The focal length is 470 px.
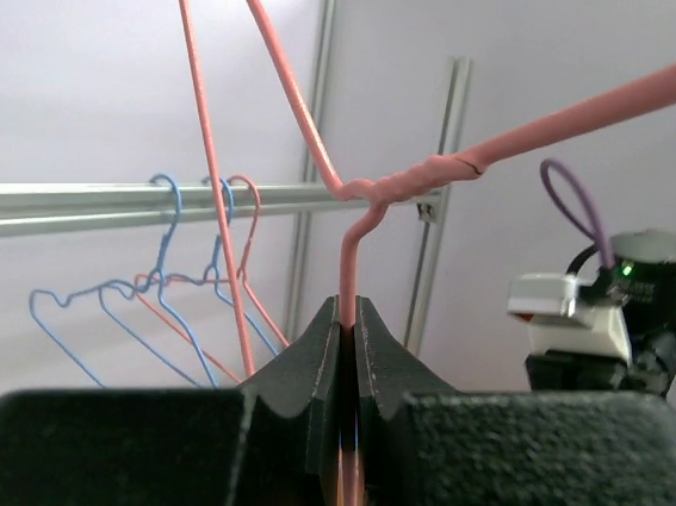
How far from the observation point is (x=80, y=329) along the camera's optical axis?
73.5 centimetres

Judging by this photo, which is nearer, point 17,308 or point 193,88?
point 17,308

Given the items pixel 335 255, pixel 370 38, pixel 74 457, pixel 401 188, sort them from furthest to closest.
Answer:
pixel 335 255, pixel 370 38, pixel 401 188, pixel 74 457

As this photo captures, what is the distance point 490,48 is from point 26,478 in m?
0.89

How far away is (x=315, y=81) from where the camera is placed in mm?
1019

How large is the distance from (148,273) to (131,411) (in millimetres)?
841

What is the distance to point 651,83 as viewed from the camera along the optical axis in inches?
3.10

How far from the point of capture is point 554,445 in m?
0.03

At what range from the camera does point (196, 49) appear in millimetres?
757

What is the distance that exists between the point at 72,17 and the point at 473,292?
75.9cm

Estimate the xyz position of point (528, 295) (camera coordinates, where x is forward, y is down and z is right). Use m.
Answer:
(0.285, 0.027, 0.118)

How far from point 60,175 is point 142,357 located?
1.171ft

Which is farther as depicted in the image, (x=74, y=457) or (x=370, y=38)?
(x=370, y=38)

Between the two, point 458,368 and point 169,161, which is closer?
point 169,161

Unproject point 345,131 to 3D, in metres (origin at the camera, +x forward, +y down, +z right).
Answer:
(1.004, -0.261, 0.016)

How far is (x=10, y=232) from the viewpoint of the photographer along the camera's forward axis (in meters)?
0.30

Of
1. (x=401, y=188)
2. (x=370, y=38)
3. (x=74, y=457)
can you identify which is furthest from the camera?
(x=370, y=38)

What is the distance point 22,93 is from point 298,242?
2.129ft

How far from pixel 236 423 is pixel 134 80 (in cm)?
76.9

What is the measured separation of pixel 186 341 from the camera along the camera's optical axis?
921 millimetres

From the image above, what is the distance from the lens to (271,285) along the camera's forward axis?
43.67 inches

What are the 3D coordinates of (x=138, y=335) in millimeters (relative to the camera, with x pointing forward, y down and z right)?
(824, 144, -347)

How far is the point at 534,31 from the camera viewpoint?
2.441 ft
